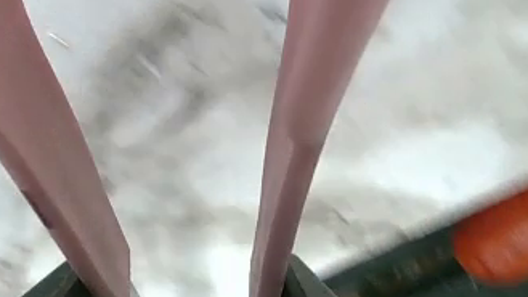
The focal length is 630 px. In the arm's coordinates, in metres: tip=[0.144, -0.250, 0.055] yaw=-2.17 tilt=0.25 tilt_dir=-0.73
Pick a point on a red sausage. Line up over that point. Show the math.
Red sausage: at (504, 244)
Where the gripper would land: (187, 161)
Offset right in the image ≈ 0.098 m
Offset up in the image ≈ -0.025 m
Image right, in the arm's axes = (cos(yaw), sin(yaw)) = (cos(-2.17), sin(-2.17)) = (-0.564, -0.826)
Image up, in the arm's axes = (-sin(yaw), cos(yaw)) = (0.826, -0.564)
Move = offset right × image right + offset up × image up = 0.098 × (-0.564, -0.826) + (-0.025) × (0.826, -0.564) = (-0.076, -0.067) m
Target = tip + move = (0.144, -0.250) + (-0.076, -0.067) = (0.068, -0.317) m
Length of the move = √((-0.076)² + (-0.067)²) = 0.101 m
Lined up before the move (within 0.02 m)? 0.101 ≥ 0.02, so no
